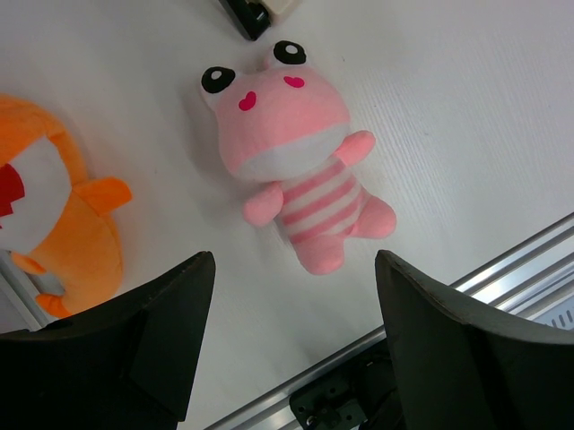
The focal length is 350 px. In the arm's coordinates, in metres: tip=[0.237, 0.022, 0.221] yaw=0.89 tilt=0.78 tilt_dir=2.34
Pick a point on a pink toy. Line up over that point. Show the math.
Pink toy: at (285, 138)
Spot straight below the gripper: (274, 220)
Error right in the image ≈ 0.008 m
Error up in the image ≈ 0.065 m
Image right, in the arm's axes = (cos(yaw), sin(yaw)) = (cos(0.89), sin(0.89)) = (0.629, 0.777)
Image up, in the arm's axes = (-sin(yaw), cos(yaw)) = (-0.777, 0.629)
Move = error right × image right + error up × image up = 0.008 × (0.629, 0.777) + 0.065 × (-0.777, 0.629) = (-0.045, 0.047) m
Goal = tip + move = (0.237, 0.022) + (-0.045, 0.047) = (0.192, 0.069) m
Distance to move = √((-0.045)² + 0.047²) = 0.065 m
Lined up already (within 0.02 m)? 0.065 ≥ 0.02, so no
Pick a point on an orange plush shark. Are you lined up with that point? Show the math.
Orange plush shark: at (56, 224)
Spot straight below the gripper: (274, 220)
Error right in the image ≈ -0.163 m
Error up in the image ≈ 0.003 m
Image right, in the arm's axes = (cos(yaw), sin(yaw)) = (cos(0.89), sin(0.89)) = (0.629, 0.777)
Image up, in the arm's axes = (-sin(yaw), cos(yaw)) = (-0.777, 0.629)
Move = error right × image right + error up × image up = -0.163 × (0.629, 0.777) + 0.003 × (-0.777, 0.629) = (-0.105, -0.125) m
Goal = tip + move = (0.237, 0.022) + (-0.105, -0.125) = (0.132, -0.103) m
Distance to move = √((-0.105)² + (-0.125)²) = 0.163 m
Lined up (within 0.02 m)? 0.163 ≥ 0.02, so no
